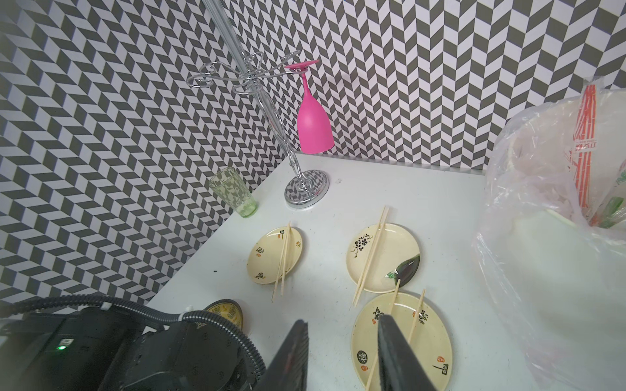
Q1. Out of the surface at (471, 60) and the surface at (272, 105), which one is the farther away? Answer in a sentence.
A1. It's the surface at (272, 105).

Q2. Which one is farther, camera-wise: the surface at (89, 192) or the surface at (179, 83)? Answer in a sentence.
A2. The surface at (179, 83) is further away.

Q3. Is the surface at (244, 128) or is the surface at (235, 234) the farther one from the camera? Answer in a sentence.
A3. The more distant is the surface at (244, 128).

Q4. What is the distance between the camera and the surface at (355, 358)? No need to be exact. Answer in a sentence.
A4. That's 35 centimeters.

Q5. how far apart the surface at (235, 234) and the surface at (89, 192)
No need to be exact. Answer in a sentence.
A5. It's about 34 centimeters.

